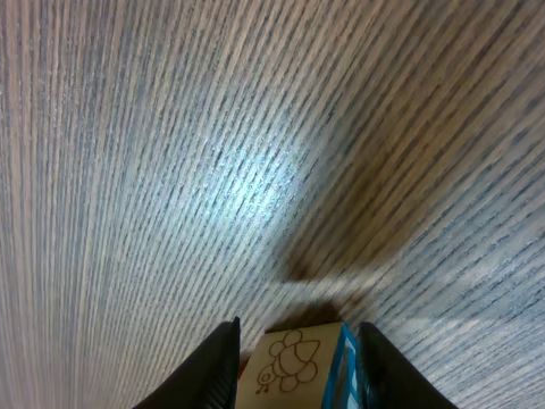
the point at column 114, row 51 camera range (cm): 8.9
line length the point at column 114, row 51 to the point at column 285, row 368 (cm): 9.2
depth of the held cube at column 292, row 361 (cm): 10.2
the held cube at column 292, row 361 ↔ the point at column 261, row 284 distance (cm): 2.4
the point at column 118, row 288 z-depth (cm): 13.8
the point at column 202, row 91 compared to the point at column 261, row 284, nearer: point at column 202, row 91
closer: the point at column 434, row 170 or the point at column 285, row 368: point at column 434, row 170
range to the point at column 144, row 294 (cm): 13.5
